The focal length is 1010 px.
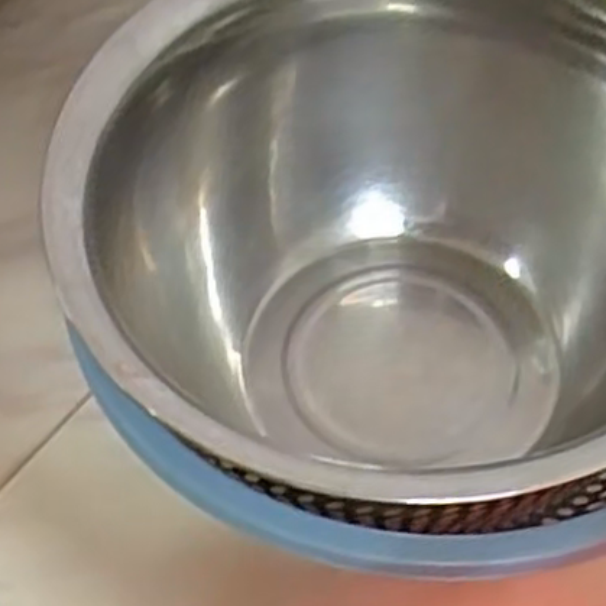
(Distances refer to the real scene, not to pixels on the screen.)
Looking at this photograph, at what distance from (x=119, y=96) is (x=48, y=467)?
189 mm

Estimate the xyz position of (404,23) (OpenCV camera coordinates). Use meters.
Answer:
(0.048, -0.130, 0.501)

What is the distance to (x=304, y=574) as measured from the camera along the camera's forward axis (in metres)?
0.459

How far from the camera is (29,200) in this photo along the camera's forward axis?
612mm

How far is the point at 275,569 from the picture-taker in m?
0.463

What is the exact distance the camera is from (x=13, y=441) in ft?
1.707

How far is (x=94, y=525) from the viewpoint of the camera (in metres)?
0.489

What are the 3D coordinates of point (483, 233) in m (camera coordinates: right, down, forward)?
(0.095, -0.035, 0.540)

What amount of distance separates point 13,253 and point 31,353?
0.075 m

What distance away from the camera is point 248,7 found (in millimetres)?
502

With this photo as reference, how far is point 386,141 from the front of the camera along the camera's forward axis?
54.2 cm

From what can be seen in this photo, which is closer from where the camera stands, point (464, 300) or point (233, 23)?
point (233, 23)

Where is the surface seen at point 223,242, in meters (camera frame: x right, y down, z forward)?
(-0.042, -0.031, 0.543)

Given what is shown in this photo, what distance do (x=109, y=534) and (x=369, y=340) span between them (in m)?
0.172

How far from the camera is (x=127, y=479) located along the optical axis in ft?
1.656

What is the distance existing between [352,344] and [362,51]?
147 millimetres

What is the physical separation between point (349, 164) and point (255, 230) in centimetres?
6.1

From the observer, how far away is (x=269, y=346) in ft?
1.763

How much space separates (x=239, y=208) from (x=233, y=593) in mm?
204
